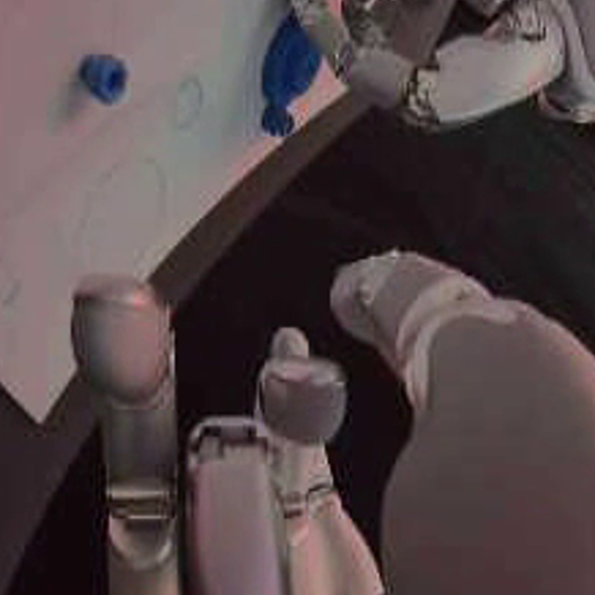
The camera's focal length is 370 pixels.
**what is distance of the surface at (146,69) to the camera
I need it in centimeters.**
16.5cm

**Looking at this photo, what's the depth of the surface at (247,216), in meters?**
0.412m

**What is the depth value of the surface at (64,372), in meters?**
0.201m

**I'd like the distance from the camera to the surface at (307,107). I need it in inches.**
14.2in

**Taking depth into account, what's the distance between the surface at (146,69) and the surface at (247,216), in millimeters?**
248mm

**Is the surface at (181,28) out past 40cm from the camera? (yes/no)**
no

